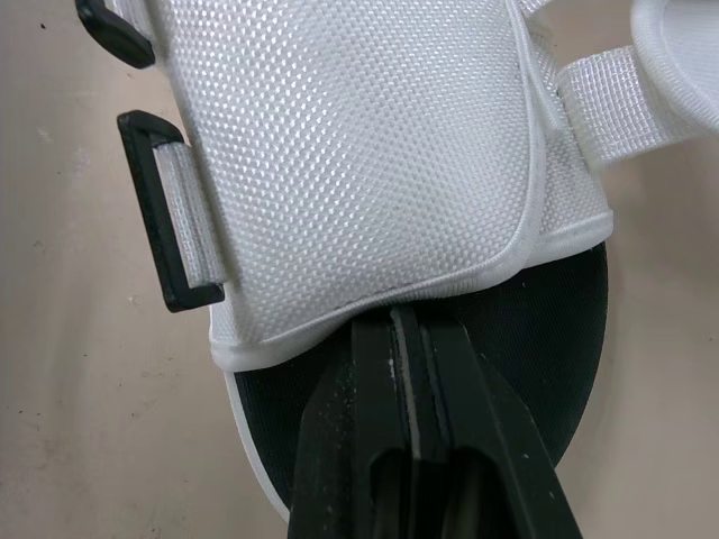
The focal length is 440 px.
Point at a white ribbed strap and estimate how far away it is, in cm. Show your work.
Pixel: (196, 233)
Endpoints: (172, 143), (209, 283)
Size in pixels = √((209 - 172)² + (283 - 143)²) = 145 px
Physical size ≈ 2.5 cm
Depth = focal length × physical size / size in pixels = 440 × 2.5 / 145 = 7.6 cm
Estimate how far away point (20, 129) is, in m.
0.12
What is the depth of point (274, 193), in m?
0.07
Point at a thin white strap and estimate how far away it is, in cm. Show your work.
Pixel: (620, 115)
Endpoints: (609, 52), (644, 151)
Size in pixels = √((644 - 609)² + (151 - 52)²) = 105 px
Physical size ≈ 2.3 cm
Depth = focal length × physical size / size in pixels = 440 × 2.3 / 105 = 9.6 cm
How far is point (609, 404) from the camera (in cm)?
10.8
